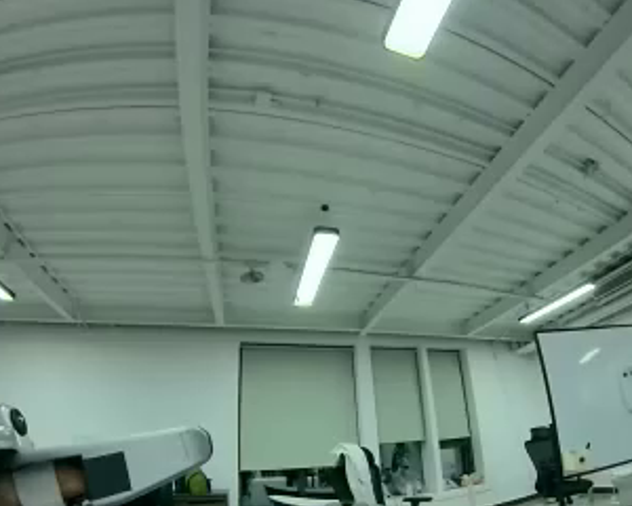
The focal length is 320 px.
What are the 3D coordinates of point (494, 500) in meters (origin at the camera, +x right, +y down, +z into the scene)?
(2.416, 3.233, 3.005)

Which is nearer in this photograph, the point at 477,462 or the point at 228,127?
the point at 228,127

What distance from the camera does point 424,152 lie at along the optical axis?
6.714 ft

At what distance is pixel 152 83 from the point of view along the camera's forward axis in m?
1.619

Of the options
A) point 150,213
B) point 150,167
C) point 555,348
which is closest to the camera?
point 555,348

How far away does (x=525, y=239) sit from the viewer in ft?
8.943

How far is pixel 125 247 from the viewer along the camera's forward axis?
2.719 meters

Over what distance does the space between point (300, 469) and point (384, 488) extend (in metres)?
1.114

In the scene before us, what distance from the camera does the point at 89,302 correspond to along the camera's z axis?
346.0 cm

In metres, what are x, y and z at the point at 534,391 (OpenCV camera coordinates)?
(3.518, 2.040, 4.057)

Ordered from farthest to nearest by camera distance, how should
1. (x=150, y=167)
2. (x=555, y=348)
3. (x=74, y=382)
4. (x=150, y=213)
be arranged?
1. (x=74, y=382)
2. (x=150, y=213)
3. (x=150, y=167)
4. (x=555, y=348)

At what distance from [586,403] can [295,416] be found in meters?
3.137

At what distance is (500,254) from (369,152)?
1824 millimetres

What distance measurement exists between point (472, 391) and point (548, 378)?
3000 mm

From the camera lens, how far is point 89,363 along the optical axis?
11.126 ft

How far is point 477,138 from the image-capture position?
1.925 meters

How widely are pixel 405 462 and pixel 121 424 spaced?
11.765 ft

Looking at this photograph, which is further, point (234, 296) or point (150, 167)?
point (234, 296)

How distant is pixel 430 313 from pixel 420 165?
2490 millimetres

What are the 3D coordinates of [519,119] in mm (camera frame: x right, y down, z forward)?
(1194, -891, 1766)

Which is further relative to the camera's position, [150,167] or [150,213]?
[150,213]

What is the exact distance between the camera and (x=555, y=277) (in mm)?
2980

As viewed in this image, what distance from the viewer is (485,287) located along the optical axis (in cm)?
319.1
